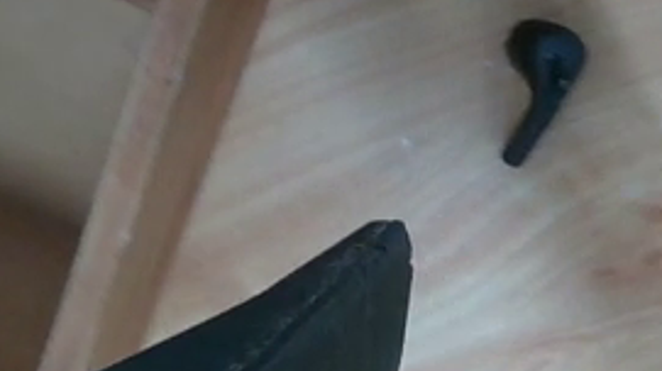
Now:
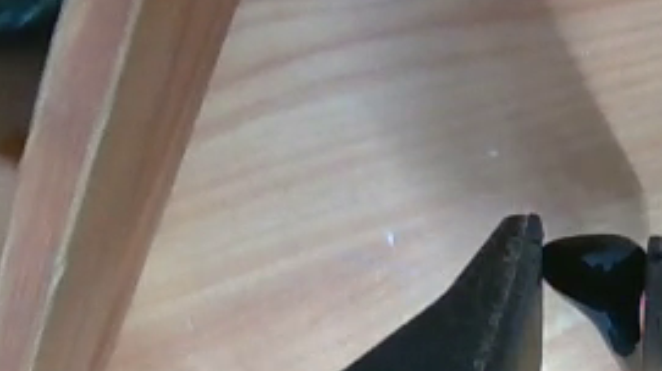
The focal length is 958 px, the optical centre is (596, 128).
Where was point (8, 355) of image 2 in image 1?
[130, 160]
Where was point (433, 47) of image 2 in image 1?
out of view
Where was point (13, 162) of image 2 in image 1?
out of view
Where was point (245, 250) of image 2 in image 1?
[288, 160]
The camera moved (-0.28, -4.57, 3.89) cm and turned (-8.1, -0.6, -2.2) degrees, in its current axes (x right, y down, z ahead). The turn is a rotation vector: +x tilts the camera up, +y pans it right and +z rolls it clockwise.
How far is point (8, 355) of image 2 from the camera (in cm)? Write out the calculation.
Match in image 1: (130, 160)
Lens distortion: too large to triangulate
Depth ≈ 11.1 cm
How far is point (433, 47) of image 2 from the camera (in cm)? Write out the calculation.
Match in image 1: out of view, so can't triangulate
Depth ≈ 14.4 cm
